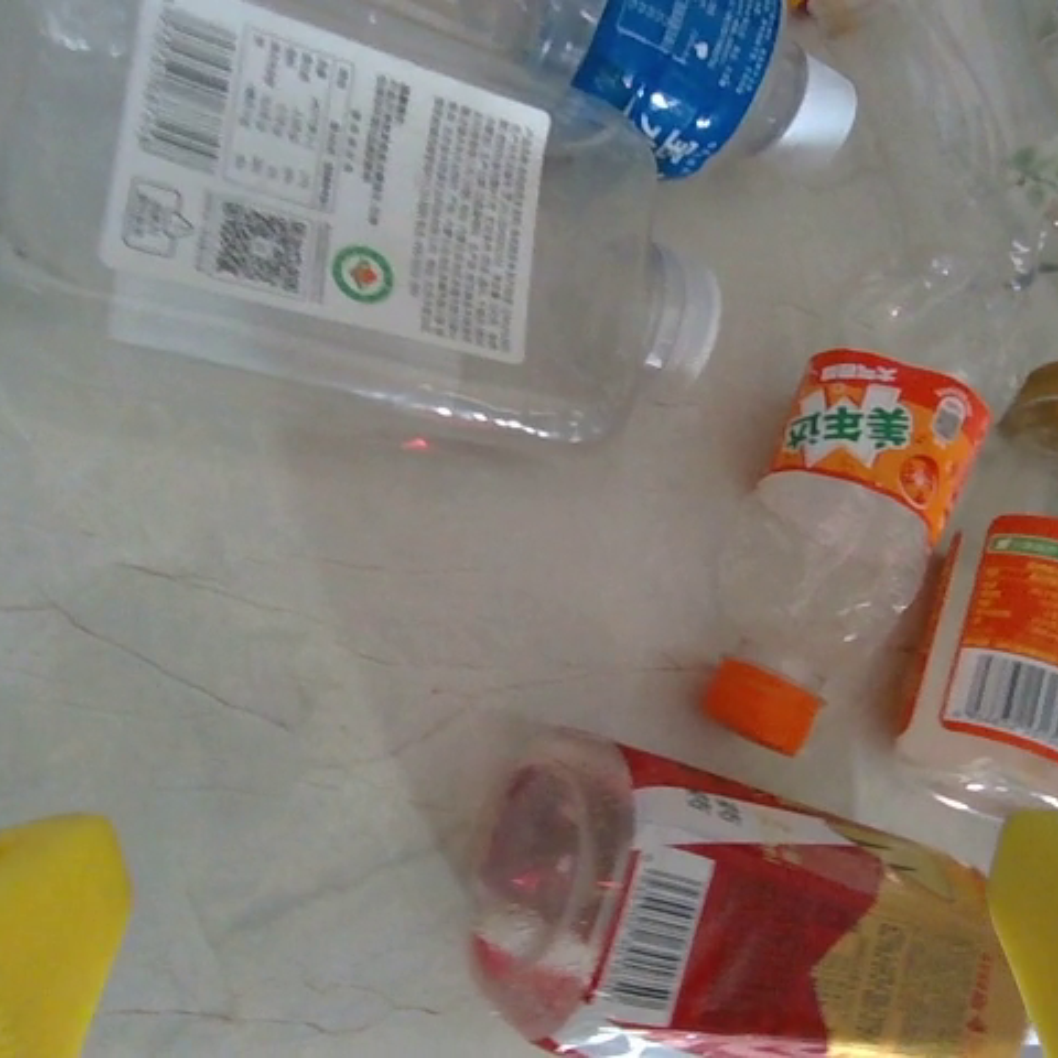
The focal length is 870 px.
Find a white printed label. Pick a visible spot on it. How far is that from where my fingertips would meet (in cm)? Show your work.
Where the fingertips would meet: pixel (556, 859), depth ≈ 9.3 cm
White printed label: pixel (309, 175), depth ≈ 17.2 cm
Ahead = object depth - fingertip depth = 17.2 - 9.3 = 7.9 cm
Right of the fingertips ≈ -4.9 cm
Down from the fingertips ≈ -10.6 cm
Total distance = √(ahead² + right² + down²) = √(7.9² + (-4.9)² + (-10.6)²) = 14.1 cm
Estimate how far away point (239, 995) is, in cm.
20.1
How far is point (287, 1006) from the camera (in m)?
0.205
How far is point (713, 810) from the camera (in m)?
0.188
